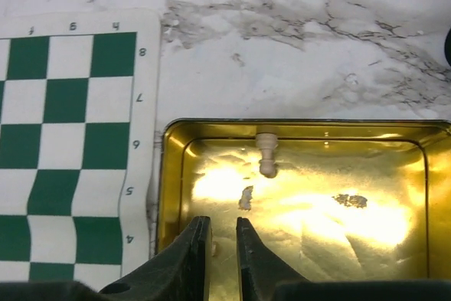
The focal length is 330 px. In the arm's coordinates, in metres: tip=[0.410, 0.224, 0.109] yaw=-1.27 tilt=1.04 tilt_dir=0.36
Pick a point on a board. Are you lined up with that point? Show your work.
Board: at (33, 86)
Going straight down, the gripper lands at: (242, 229)
Offset right in the image: about -0.169 m
Offset up in the image: about 0.116 m
Image right, in the arm's axes = (cos(yaw), sin(yaw)) = (cos(-1.27), sin(-1.27)) = (0.296, -0.955)
Image up, in the arm's axes = (-sin(yaw), cos(yaw)) = (0.955, 0.296)
Move = offset right * image right + offset up * image up = -0.169 * (0.296, -0.955) + 0.116 * (0.955, 0.296) = (0.061, 0.196) m
Target = tip + move = (0.410, 0.224) + (0.061, 0.196) = (0.471, 0.420) m
Length of the move = sqrt(0.061^2 + 0.196^2) = 0.205 m
Lined up (within 0.02 m)? 0.205 >= 0.02, so no
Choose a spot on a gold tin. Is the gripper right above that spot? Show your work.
Gold tin: at (357, 214)
Going straight down, the gripper lands at: (242, 229)
Offset right in the image: about 0.079 m
Offset up in the image: about 0.009 m
Image right, in the arm's axes = (cos(yaw), sin(yaw)) = (cos(-1.27), sin(-1.27)) = (0.296, -0.955)
Image up, in the arm's axes = (-sin(yaw), cos(yaw)) = (0.955, 0.296)
Move = offset right * image right + offset up * image up = 0.079 * (0.296, -0.955) + 0.009 * (0.955, 0.296) = (0.032, -0.073) m
Target = tip + move = (0.410, 0.224) + (0.032, -0.073) = (0.442, 0.151) m
Length of the move = sqrt(0.032^2 + (-0.073)^2) = 0.080 m
Lined up (within 0.02 m)? 0.080 >= 0.02, so no
